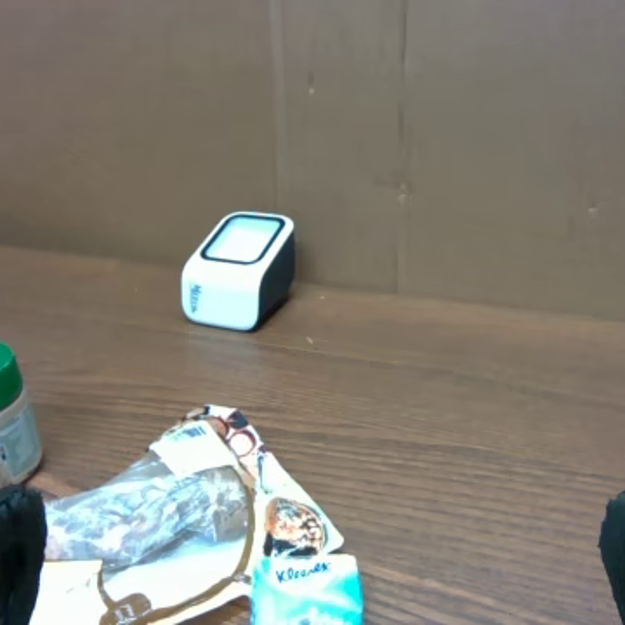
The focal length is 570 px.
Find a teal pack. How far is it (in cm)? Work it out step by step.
Pixel: (304, 587)
Opposite edges: (252, 589), (360, 589)
Size in pixels = 360 − 252 = 108 px
True size ≈ 5.1 cm
Depth = focal length × true size / size in pixels = 570 × 5.1 / 108 = 26.9 cm
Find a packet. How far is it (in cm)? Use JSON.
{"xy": [158, 544], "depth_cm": 30.2}
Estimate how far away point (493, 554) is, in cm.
31.8
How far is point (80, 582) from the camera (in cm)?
27.7
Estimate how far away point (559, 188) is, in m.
0.555
